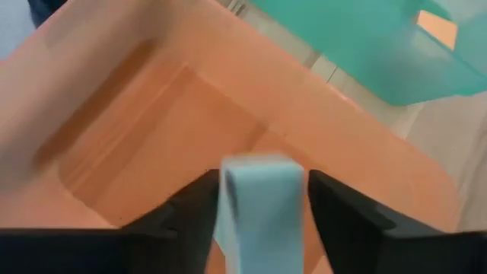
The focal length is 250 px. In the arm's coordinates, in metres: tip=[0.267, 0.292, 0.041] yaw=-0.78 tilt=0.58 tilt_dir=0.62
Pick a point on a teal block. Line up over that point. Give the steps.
Teal block: pixel (261, 199)
Going straight down, the gripper lands at: (268, 182)
Error right in the picture ≈ -0.004 m
Error up in the picture ≈ -0.007 m
Picture right, in the arm's axes = (cos(yaw), sin(yaw)) = (cos(-0.78), sin(-0.78)) = (0.711, -0.703)
Picture up, in the arm's axes = (-sin(yaw), cos(yaw)) = (0.703, 0.711)
Move = error right × picture right + error up × picture up = -0.004 × (0.711, -0.703) + (-0.007) × (0.703, 0.711) = (-0.008, -0.002) m
Target = tip + move = (0.267, 0.292) + (-0.008, -0.002) = (0.259, 0.290) m
Length of the move = √((-0.008)² + (-0.002)²) = 0.008 m
Lined up before moving (within 0.02 m)? 0.008 < 0.02, so yes
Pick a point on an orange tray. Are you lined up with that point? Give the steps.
Orange tray: pixel (152, 99)
Going straight down, the gripper lands at: (268, 182)
Error right in the picture ≈ -0.066 m
Error up in the picture ≈ 0.057 m
Picture right, in the arm's axes = (cos(yaw), sin(yaw)) = (cos(-0.78), sin(-0.78)) = (0.711, -0.703)
Picture up, in the arm's axes = (-sin(yaw), cos(yaw)) = (0.703, 0.711)
Move = error right × picture right + error up × picture up = -0.066 × (0.711, -0.703) + 0.057 × (0.703, 0.711) = (-0.007, 0.087) m
Target = tip + move = (0.267, 0.292) + (-0.007, 0.087) = (0.260, 0.379) m
Length of the move = √((-0.007)² + 0.087²) = 0.087 m
Lined up (within 0.02 m)? 0.087 ≥ 0.02, so no
